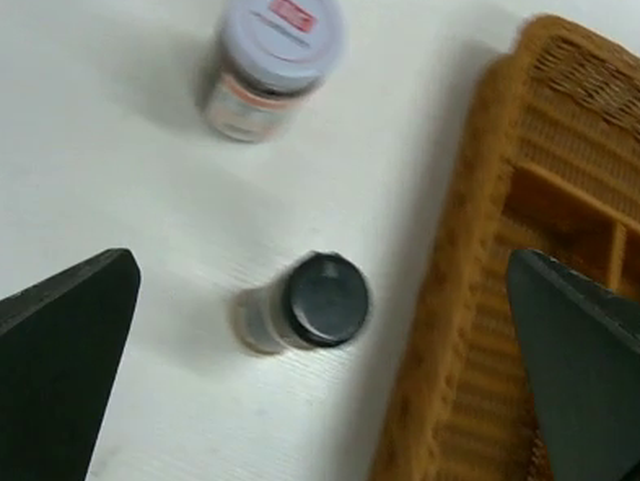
**Question:** What is the true 3D distance from the dark-lidded bottle at pixel (x=302, y=300) to the grey-lidded jar at pixel (x=272, y=54) in centimetres?
**Answer:** 12.0cm

**Question:** closest to cam between the spot at (x=144, y=152) and the dark-lidded bottle at pixel (x=302, y=300)?
**Answer:** the dark-lidded bottle at pixel (x=302, y=300)

**Question:** In this picture, how far from the camera is the grey-lidded jar at pixel (x=272, y=54) in centimetres?
**Answer:** 30.3cm

**Question:** From the camera's point of view, which is nearer: the spot at (x=293, y=23) or the spot at (x=137, y=131)?
**Answer:** the spot at (x=293, y=23)

